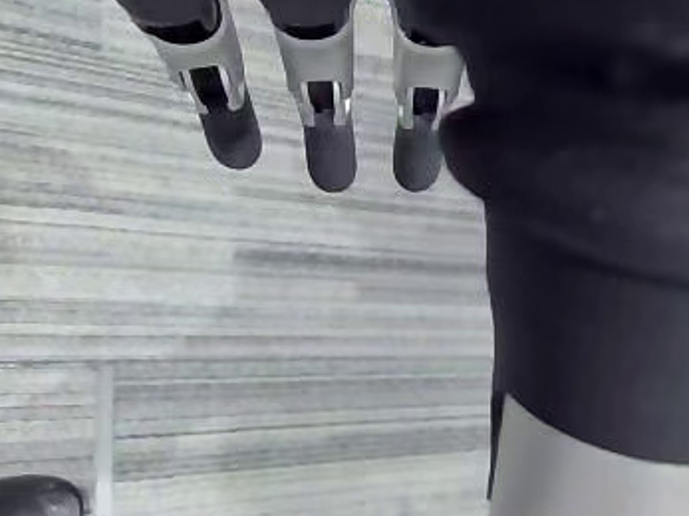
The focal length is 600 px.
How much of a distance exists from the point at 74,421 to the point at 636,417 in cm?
59.5

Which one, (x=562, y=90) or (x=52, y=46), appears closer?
(x=562, y=90)

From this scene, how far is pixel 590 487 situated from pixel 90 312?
0.588 m

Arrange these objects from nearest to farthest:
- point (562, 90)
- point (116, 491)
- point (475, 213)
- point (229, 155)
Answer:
point (562, 90) → point (229, 155) → point (116, 491) → point (475, 213)

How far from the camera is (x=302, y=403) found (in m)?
0.632

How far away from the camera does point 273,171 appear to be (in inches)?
25.98

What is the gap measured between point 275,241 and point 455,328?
0.232 meters

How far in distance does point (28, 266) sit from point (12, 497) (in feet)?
0.626

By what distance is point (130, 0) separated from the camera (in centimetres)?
10.8

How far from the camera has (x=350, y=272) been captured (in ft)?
2.196

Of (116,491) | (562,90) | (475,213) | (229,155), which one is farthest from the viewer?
(475,213)

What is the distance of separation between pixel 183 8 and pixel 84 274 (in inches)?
20.52

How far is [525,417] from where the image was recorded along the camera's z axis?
5.8 cm

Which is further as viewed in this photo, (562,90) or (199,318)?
(199,318)

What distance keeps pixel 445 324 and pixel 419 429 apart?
123 mm

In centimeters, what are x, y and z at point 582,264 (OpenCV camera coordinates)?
(1.9, 0.1, 4.5)

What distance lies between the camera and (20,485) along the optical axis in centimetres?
53.1

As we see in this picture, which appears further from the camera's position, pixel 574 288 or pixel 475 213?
pixel 475 213

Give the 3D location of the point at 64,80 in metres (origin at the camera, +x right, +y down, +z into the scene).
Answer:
(-0.256, -0.166, 0.611)

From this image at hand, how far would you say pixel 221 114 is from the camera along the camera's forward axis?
172 millimetres

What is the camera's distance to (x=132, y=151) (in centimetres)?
61.8

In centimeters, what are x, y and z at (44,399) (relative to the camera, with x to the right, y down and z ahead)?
(-25.4, 12.3, 56.6)

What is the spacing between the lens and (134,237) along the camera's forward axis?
0.606 m
